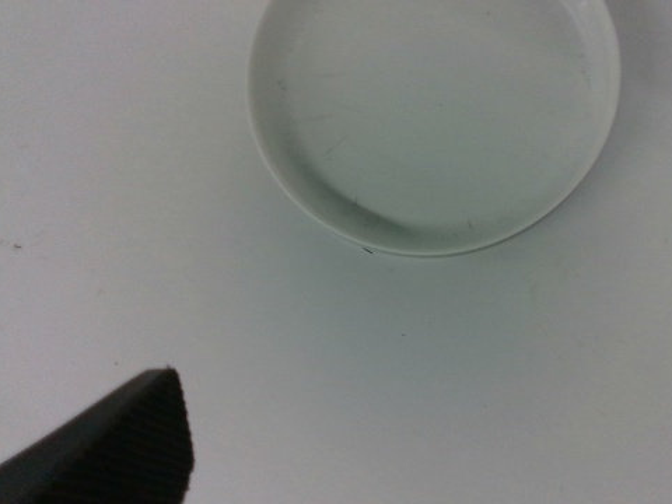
quick one: wrist camera frame, up or down for the fingers to point at the dish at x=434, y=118
up
